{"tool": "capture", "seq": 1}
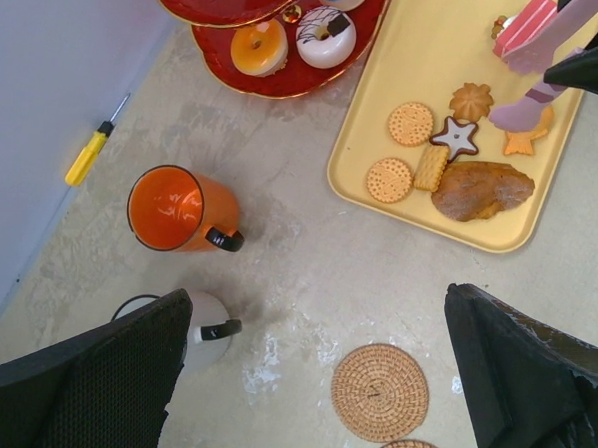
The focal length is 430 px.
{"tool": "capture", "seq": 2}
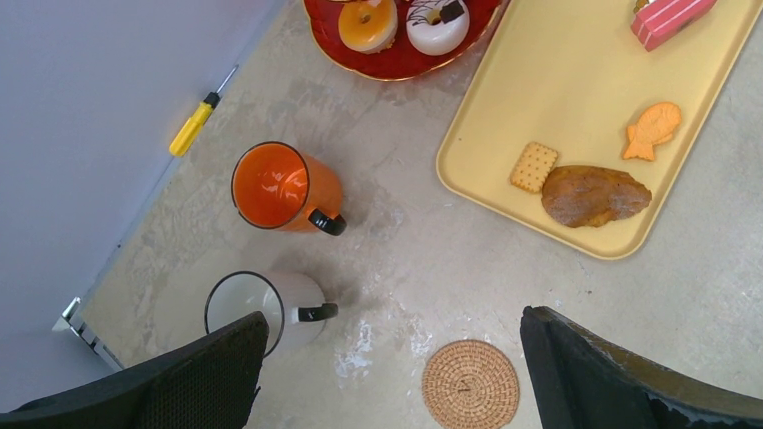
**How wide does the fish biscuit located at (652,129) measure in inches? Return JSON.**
{"answer_in": 1.3}

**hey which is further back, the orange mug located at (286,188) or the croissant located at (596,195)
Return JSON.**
{"answer": "orange mug"}

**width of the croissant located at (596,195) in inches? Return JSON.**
{"answer_in": 2.2}

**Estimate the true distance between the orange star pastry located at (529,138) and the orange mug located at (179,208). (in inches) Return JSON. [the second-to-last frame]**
{"answer_in": 15.1}

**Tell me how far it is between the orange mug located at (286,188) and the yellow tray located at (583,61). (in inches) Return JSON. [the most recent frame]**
{"answer_in": 13.6}

